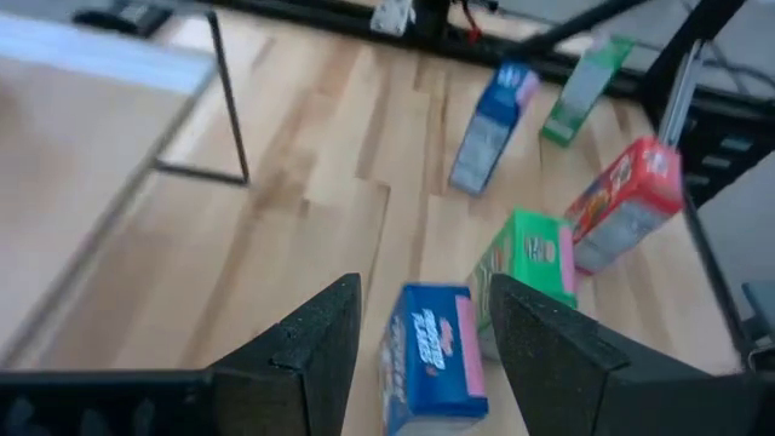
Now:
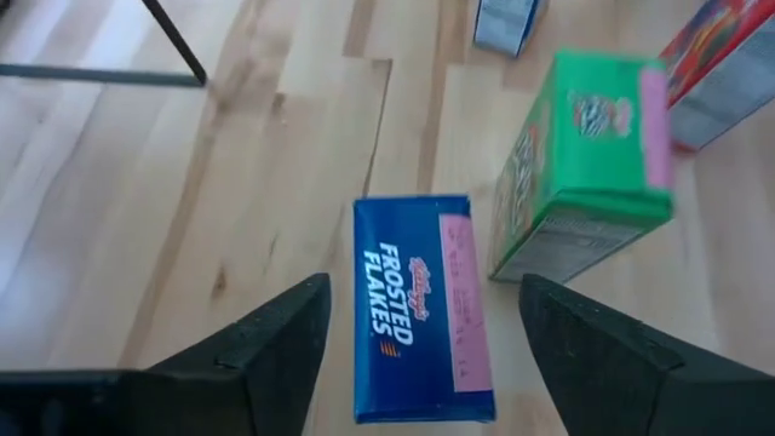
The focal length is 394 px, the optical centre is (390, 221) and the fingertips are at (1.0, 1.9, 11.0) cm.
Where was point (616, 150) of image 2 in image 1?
[548, 270]
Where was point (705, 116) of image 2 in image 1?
[596, 253]
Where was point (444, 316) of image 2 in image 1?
[461, 354]
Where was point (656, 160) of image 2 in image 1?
[568, 277]
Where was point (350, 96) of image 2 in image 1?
[359, 208]
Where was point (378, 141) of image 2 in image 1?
[380, 245]
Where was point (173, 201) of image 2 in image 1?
[216, 273]
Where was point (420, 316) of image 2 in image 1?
[448, 354]
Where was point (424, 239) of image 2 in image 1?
[447, 309]
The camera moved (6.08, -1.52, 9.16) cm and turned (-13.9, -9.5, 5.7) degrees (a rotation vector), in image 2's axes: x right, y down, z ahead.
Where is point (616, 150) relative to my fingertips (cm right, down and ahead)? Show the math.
In image 1: (548, 270)
Lens distortion: small, but the point shifts too little to triangulate reliably
Depth by eye ~ 14.0 cm
Right of the camera = (x - centre x) * depth / focal length = (616 - 390) * 14.0 / 394 = 8.0 cm
Down from the camera = (y - centre y) * depth / focal length = (150 - 221) * 14.0 / 394 = -2.5 cm
From the fingertips = (right, down, depth) - fingertips = (8.0, -2.5, 14.0) - (1.0, 1.9, 11.0) = (7.0, -4.4, 3.0) cm
Between the fingers? no
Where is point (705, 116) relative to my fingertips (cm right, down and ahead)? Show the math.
In image 1: (596, 253)
Lens distortion: small, but the point shifts too little to triangulate reliably
Depth by eye ~ 24.3 cm
Right of the camera ~ 19.7 cm
Down from the camera ~ -6.6 cm
From the fingertips = (right, down, depth) - fingertips = (19.7, -6.6, 24.3) - (1.0, 1.9, 11.0) = (18.7, -8.5, 13.3) cm
Between the fingers? no
